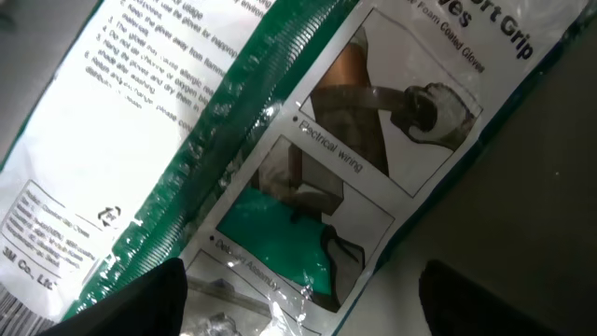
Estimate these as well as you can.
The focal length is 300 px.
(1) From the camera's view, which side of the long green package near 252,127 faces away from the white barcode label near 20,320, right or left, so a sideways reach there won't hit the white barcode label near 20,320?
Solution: right
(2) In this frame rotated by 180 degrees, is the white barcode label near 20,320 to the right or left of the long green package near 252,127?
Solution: right
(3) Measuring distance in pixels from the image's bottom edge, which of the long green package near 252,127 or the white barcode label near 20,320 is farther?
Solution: the long green package
